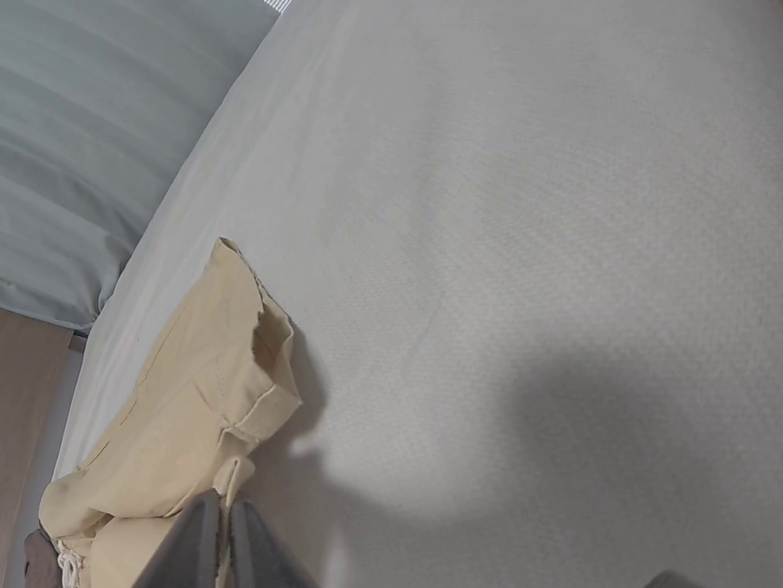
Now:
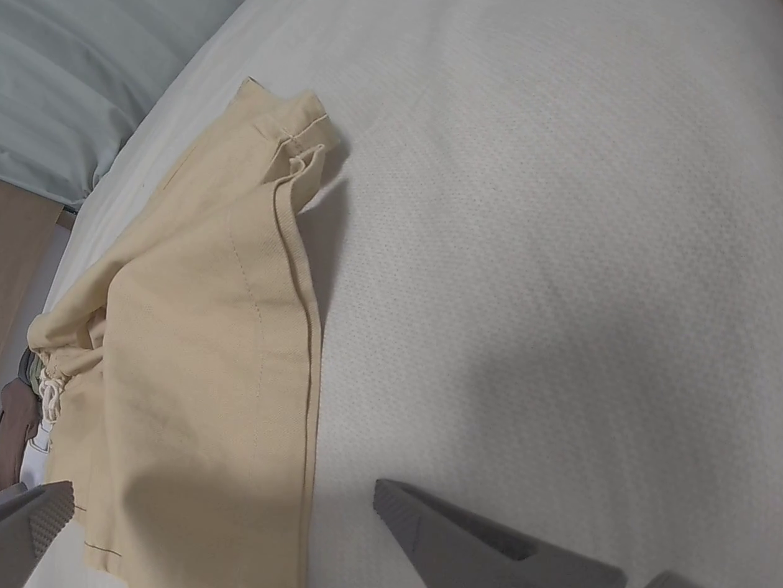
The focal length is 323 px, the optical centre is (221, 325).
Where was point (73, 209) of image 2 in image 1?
[82, 333]
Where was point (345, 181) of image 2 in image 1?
[330, 457]
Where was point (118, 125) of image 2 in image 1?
[115, 250]
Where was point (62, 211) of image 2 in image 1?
[72, 336]
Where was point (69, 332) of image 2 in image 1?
[77, 534]
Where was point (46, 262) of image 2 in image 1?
[61, 390]
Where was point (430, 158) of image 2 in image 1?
[428, 461]
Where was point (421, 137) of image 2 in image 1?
[417, 421]
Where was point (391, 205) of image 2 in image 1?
[381, 517]
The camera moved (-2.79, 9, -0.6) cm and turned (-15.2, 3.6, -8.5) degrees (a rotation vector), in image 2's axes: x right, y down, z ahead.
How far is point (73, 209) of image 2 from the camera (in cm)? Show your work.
In image 1: (82, 333)
Lens distortion: too large to triangulate
Estimated depth ≈ 132.2 cm
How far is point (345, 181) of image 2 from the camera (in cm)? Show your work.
In image 1: (330, 457)
Lens distortion: too large to triangulate
Estimated depth ≈ 13.6 cm
